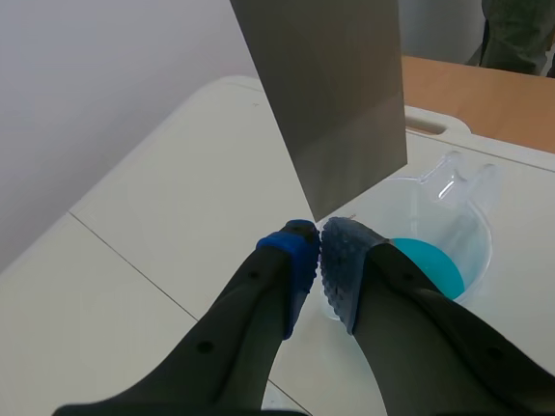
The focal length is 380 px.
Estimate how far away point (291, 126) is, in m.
0.116
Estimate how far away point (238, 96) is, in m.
0.511
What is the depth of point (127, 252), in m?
0.401
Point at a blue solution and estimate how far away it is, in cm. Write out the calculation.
Pixel: (429, 258)
Edge pixels: (408, 238), (462, 292)
Size in pixels = sqrt((462 - 408)^2 + (292 - 238)^2) = 76 px
Actual size ≈ 5.1 cm
Distance from the camera = focal length * actual size / size in pixels = 380 * 5.1 / 76 = 25.5 cm
